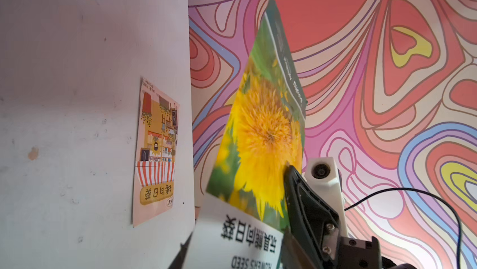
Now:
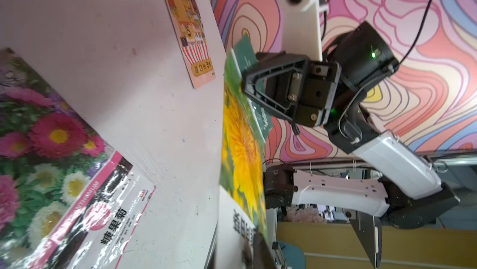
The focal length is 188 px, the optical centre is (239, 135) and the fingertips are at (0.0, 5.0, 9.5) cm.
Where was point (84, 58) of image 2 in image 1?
out of view
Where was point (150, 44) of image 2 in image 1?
[77, 146]
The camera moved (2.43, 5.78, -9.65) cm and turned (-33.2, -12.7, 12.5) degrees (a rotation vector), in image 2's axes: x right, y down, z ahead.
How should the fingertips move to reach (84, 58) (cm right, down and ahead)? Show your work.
Same point in image 1: out of view, so can't triangulate
Depth by eye ≈ 17.9 cm
Right of the camera ≈ -14.8 cm
Down from the camera ≈ -6.8 cm
From the fingertips = (right, down, depth) - fingertips = (-14.8, -6.8, 17.9) - (0.0, 5.0, 9.5) = (-14.8, -11.8, 8.4) cm
Would the fingertips close on that exact spot? no
